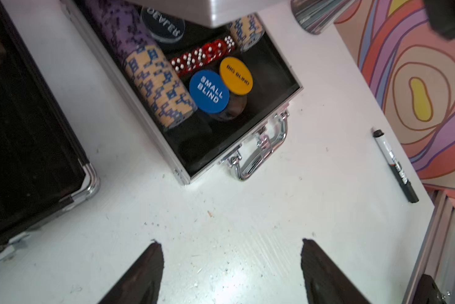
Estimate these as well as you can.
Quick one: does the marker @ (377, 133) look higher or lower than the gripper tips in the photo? higher
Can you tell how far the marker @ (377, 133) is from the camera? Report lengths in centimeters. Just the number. 38.8
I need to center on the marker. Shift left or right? right
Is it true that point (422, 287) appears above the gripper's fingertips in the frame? no
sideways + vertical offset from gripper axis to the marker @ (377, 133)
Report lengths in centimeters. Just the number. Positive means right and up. 27.9, -8.1
